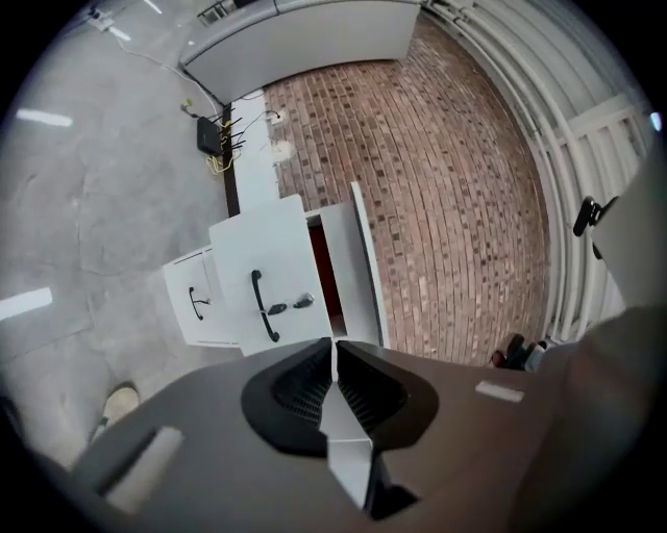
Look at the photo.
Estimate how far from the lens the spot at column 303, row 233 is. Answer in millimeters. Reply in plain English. In camera coordinates, the spot at column 303, row 233 has a depth of 212 millimeters.
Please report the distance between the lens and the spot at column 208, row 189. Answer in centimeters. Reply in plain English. The distance between the lens and the spot at column 208, row 189 is 73.9 centimeters.
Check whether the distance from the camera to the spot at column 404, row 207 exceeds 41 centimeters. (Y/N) Y
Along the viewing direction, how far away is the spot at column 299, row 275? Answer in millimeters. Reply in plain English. Looking through the camera, the spot at column 299, row 275 is about 217 millimeters away.
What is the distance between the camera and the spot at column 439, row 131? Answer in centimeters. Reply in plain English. The distance between the lens and the spot at column 439, row 131 is 74.9 centimeters.
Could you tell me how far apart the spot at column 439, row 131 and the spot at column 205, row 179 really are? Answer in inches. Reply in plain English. The vector from the spot at column 439, row 131 to the spot at column 205, row 179 has a length of 59.8 inches.
